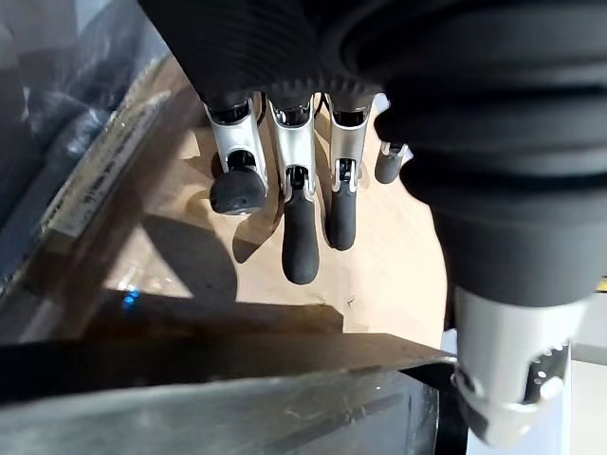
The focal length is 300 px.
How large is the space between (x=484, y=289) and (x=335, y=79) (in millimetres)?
59

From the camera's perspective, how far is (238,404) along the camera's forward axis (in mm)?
118

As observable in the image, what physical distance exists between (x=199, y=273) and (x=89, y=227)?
0.041 m

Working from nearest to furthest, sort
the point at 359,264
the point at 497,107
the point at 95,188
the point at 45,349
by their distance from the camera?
1. the point at 497,107
2. the point at 45,349
3. the point at 95,188
4. the point at 359,264

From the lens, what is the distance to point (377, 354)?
148 mm

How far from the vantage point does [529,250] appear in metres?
0.054

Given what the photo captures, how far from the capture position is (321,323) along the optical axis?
183mm

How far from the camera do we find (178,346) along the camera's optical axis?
0.097 m

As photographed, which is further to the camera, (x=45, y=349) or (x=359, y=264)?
(x=359, y=264)

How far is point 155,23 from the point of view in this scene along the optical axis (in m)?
0.065

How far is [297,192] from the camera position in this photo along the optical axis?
0.445 ft

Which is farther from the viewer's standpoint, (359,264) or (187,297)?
(359,264)

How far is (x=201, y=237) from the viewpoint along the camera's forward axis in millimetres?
124

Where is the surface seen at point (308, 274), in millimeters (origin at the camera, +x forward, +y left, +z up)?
(136, 1, -14)

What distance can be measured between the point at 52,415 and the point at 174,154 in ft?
0.301

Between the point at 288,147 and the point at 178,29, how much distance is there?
0.064m

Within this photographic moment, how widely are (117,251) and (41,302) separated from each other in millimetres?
25

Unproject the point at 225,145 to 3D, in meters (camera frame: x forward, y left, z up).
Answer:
(0.108, 0.031, 0.036)

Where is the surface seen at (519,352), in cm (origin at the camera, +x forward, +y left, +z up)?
(6.7, -4.7, -2.4)

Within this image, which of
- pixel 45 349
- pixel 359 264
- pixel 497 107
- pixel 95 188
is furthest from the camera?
pixel 359 264

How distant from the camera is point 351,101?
11.9 cm

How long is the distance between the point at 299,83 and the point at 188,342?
8.8 cm

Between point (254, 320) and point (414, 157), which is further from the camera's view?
point (254, 320)
